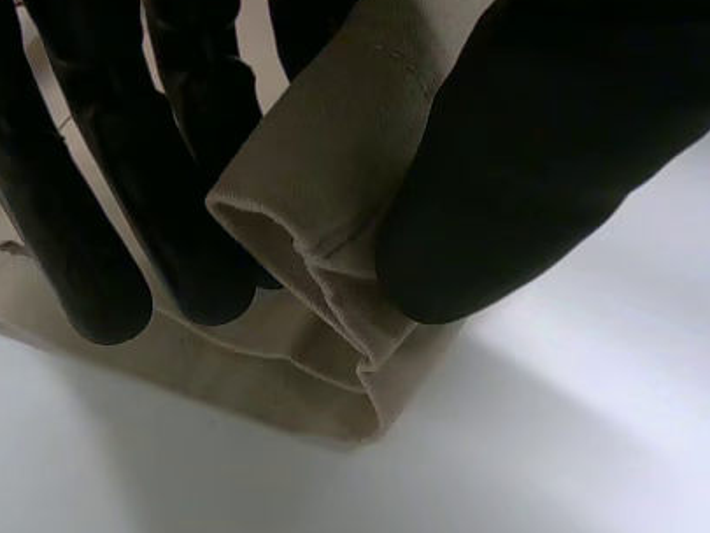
range to the surface at 502,416 (mm):
192
real distance the surface at 355,511 to the surface at 502,416 (mm):
48
more remote of the surface at 355,511 and the surface at 34,407:
surface at 34,407
the surface at 554,341 range from camera (mm):
201
depth reading for the surface at 646,348 (mm):
198
the surface at 479,474 depth (mm):
185
